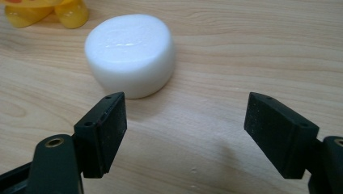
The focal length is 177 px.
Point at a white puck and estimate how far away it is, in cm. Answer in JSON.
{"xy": [132, 55], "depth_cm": 11.6}
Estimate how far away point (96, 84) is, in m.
0.149
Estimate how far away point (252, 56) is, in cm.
15.9
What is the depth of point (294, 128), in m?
0.063
